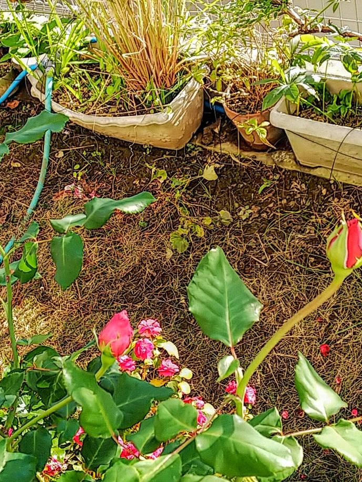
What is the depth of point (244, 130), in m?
2.012
